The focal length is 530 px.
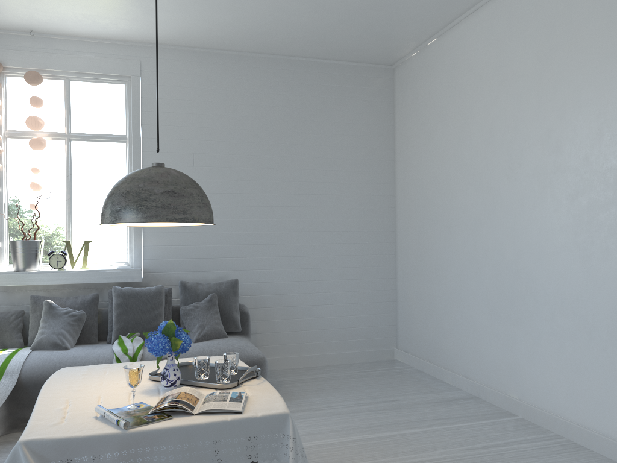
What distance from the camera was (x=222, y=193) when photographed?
241 inches

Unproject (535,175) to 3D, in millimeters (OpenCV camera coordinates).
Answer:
(1827, -527, 4302)

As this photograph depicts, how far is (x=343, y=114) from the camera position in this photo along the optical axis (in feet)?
21.5

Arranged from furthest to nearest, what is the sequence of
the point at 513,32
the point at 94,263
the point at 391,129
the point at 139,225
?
the point at 391,129 > the point at 94,263 > the point at 513,32 > the point at 139,225

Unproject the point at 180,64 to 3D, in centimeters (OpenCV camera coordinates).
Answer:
(-143, -197, 598)

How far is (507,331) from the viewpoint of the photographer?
466 centimetres

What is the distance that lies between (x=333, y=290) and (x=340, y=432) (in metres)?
2.50

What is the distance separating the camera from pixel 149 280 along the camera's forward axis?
231 inches

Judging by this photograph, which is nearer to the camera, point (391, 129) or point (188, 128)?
point (188, 128)

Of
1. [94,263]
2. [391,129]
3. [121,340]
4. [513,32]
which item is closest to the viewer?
[513,32]

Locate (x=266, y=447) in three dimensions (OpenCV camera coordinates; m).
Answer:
(-0.19, 0.92, 2.39)

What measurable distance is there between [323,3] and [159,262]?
10.4 feet

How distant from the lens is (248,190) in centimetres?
620

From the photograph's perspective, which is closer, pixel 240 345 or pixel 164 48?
pixel 240 345

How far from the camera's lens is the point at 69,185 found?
569 cm

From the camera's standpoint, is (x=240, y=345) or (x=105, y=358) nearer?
(x=105, y=358)

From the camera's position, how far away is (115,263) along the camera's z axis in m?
5.82

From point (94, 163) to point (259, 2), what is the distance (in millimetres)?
2468

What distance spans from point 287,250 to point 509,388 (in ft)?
9.40

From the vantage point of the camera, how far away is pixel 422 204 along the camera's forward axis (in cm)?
607

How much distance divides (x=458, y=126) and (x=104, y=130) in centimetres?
375

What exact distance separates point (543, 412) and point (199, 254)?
12.4 feet

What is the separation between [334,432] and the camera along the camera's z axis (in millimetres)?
4159
